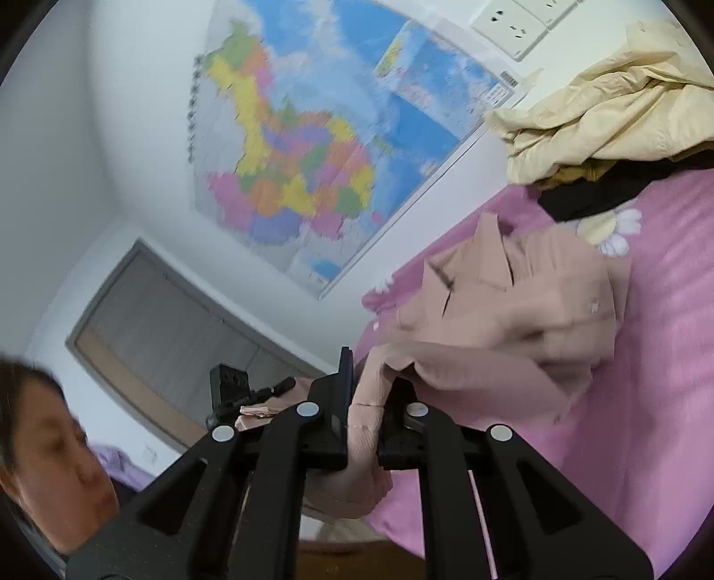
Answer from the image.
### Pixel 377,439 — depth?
7.3cm

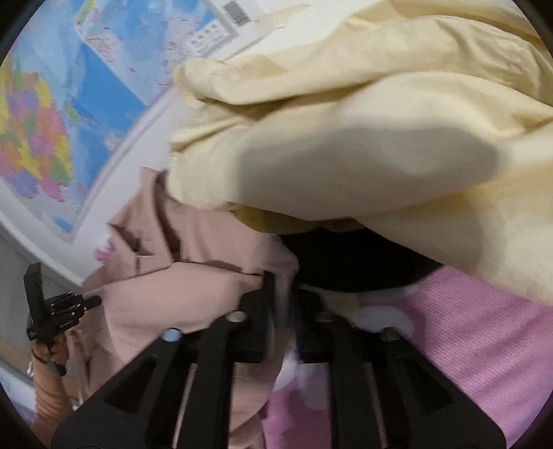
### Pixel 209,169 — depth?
10.1cm

